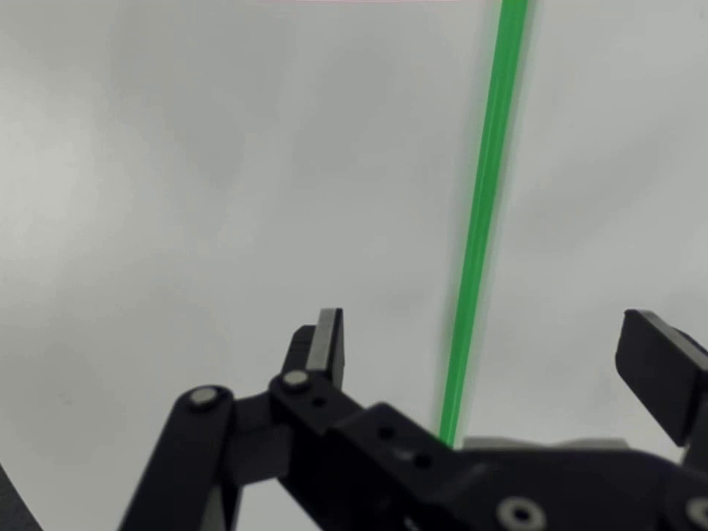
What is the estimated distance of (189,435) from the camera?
9.6 centimetres

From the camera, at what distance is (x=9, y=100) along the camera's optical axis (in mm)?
210

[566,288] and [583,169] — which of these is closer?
[583,169]

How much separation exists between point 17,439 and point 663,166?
1.195ft

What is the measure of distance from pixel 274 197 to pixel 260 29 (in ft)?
0.20

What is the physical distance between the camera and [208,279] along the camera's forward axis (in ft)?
0.76

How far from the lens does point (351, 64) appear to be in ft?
0.58

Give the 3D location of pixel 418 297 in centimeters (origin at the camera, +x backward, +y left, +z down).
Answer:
(-21.7, -2.8, 1.4)

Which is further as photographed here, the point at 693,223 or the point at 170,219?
the point at 170,219

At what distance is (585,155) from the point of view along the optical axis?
17.7 cm

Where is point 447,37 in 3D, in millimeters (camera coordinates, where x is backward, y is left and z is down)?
(-167, -31, -76)

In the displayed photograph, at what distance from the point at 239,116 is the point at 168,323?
0.362ft

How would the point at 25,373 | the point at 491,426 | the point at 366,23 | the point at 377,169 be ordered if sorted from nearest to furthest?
the point at 366,23 → the point at 377,169 → the point at 491,426 → the point at 25,373

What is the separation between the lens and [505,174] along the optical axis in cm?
18.6

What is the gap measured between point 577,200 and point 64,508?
35.6 cm

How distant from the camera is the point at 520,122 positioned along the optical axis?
176mm

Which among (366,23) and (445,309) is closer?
(366,23)

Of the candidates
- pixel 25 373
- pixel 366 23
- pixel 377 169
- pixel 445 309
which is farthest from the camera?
pixel 25 373

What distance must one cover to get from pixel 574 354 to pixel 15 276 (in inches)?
10.39

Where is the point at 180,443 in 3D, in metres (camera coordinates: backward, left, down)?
(-0.094, 0.032, 0.033)

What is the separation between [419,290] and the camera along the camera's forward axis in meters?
0.21

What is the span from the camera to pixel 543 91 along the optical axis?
170mm
